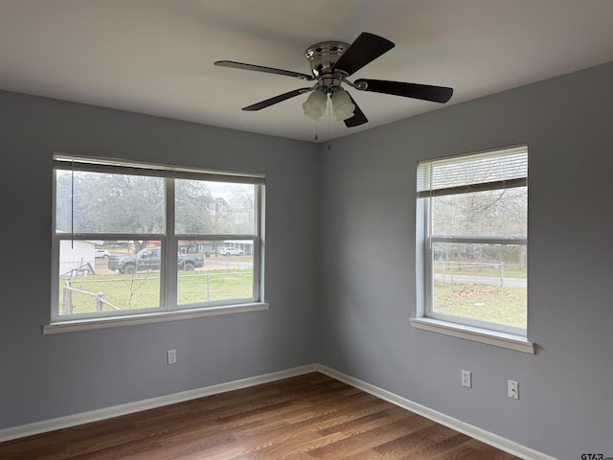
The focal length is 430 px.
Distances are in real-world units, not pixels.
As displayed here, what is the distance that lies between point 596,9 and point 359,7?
3.32 ft

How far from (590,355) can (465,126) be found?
5.57 feet

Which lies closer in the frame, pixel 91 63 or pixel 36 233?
pixel 91 63

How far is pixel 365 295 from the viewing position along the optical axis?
157 inches

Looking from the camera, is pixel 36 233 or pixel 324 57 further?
pixel 36 233

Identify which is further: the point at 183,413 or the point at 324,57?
the point at 183,413

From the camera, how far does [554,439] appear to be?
8.65 ft

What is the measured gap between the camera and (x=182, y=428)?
3.16 meters

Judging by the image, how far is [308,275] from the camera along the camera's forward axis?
4496mm

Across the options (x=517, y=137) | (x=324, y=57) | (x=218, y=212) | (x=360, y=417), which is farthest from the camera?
(x=218, y=212)

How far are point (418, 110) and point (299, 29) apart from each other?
1.61 m

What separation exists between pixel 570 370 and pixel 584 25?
1.89 metres

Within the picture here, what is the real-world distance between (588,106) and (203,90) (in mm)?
2384

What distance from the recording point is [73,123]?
10.5 feet

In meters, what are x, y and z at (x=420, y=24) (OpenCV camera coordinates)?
(0.53, -0.96, 2.01)

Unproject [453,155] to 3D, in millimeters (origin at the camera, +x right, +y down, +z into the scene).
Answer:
(1105, -558, 3246)

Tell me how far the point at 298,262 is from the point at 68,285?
81.4 inches

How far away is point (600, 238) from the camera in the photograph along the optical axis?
246 centimetres

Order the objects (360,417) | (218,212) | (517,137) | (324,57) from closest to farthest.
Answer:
(324,57), (517,137), (360,417), (218,212)

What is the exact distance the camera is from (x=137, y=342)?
3.47m

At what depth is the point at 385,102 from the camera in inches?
124

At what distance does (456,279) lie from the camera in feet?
10.9

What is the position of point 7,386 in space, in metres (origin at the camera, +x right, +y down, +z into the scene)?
(-2.05, 1.07, 2.96)
